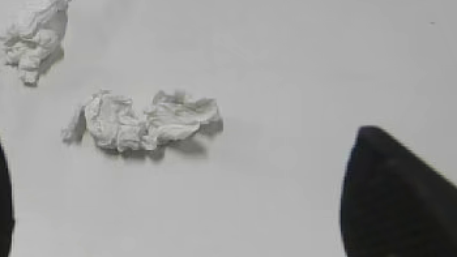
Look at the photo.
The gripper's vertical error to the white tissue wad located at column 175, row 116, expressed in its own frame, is 13.5cm down.
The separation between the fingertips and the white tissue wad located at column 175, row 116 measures 28.9cm.
